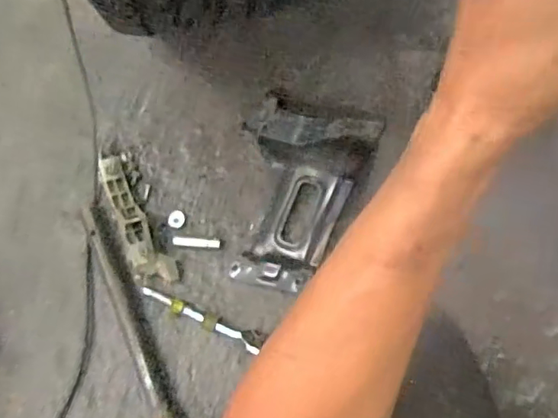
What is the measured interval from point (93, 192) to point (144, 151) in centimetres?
9.5

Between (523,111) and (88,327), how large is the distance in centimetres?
61.7

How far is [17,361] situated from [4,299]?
0.296 ft

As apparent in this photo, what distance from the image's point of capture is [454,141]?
0.25 m

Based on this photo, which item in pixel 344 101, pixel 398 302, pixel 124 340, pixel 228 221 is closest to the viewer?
pixel 398 302

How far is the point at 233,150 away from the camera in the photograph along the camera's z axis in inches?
31.42

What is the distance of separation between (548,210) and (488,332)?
192 mm

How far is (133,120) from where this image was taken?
81.1 centimetres

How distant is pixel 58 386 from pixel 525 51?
2.231 feet

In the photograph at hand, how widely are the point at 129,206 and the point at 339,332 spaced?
53.9 centimetres

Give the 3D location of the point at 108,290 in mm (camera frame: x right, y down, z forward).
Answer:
(-223, 107, 707)

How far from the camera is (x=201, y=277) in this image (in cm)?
74.4

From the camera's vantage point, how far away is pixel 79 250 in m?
0.76

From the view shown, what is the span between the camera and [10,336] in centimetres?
71.7

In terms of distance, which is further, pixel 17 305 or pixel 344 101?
pixel 344 101

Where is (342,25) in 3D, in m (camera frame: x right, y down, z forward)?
(0.098, -0.285, 0.839)

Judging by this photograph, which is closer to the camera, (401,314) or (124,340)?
(401,314)

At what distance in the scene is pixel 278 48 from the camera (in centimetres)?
79.8

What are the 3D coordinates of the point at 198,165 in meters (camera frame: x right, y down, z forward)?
(-0.119, -0.064, 0.792)

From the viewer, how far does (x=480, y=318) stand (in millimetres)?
734

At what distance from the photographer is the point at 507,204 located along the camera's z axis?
0.75 meters

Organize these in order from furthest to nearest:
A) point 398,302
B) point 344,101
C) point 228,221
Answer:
point 344,101 → point 228,221 → point 398,302

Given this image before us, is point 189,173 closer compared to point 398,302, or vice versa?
point 398,302
